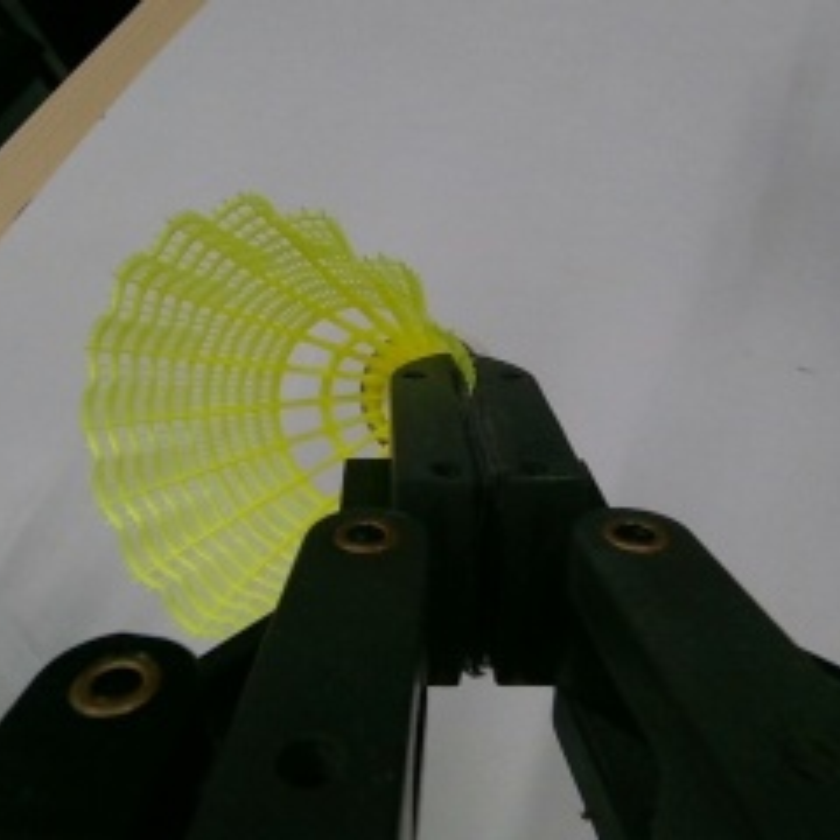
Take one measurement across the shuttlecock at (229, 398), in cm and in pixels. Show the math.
Actual size ≈ 7.4 cm
Endpoints: (114, 530), (356, 254)
Size in the image = √((356 − 114)² + (530 − 254)²) = 367 px
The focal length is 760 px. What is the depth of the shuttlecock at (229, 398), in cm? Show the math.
Depth = focal length × actual size / size in the image = 760 × 7.4 / 367 = 15.3 cm
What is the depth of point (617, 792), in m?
0.069
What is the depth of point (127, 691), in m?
0.062
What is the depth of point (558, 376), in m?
0.278
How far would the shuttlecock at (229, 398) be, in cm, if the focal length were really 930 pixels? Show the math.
Depth = focal length × actual size / size in the image = 930 × 7.4 / 367 = 18.8 cm
